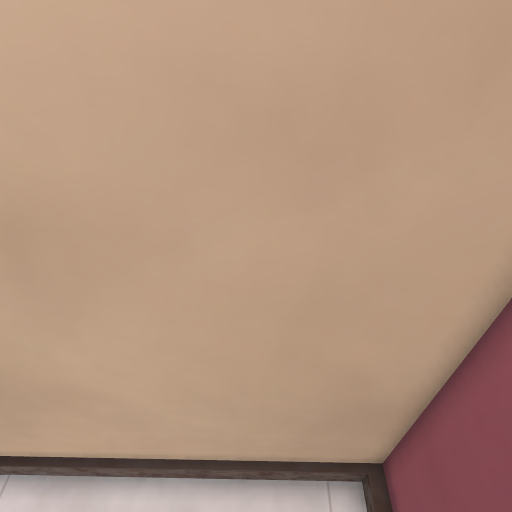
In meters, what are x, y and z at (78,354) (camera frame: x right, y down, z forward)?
(-0.233, 0.129, 0.463)

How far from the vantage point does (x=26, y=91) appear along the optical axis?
23.5 cm

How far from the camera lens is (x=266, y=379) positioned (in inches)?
19.74

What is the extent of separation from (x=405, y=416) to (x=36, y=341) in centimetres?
56.1

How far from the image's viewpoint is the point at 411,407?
1.825 ft

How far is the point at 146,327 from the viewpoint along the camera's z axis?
1.373 ft

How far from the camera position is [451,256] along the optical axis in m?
0.332

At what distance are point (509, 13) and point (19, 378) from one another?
65.8cm

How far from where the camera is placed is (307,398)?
1.773 ft

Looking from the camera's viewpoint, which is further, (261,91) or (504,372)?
(504,372)

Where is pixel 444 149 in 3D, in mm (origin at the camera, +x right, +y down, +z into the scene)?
(138, -78, 258)

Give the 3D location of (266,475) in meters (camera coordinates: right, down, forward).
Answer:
(0.022, 0.466, 0.749)

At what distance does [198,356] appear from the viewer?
46.2 centimetres

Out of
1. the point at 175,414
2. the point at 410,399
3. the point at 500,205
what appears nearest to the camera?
the point at 500,205

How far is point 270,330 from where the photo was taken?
419 millimetres

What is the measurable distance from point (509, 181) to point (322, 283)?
17.8 centimetres

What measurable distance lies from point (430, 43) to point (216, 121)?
14.1 centimetres

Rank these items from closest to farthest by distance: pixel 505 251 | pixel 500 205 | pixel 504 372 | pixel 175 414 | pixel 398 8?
pixel 398 8 < pixel 500 205 < pixel 505 251 < pixel 504 372 < pixel 175 414

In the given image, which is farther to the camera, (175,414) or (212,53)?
(175,414)

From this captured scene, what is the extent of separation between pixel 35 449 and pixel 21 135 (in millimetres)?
725

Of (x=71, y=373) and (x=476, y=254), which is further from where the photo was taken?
(x=71, y=373)

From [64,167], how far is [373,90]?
233mm

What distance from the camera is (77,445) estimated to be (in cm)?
69.9
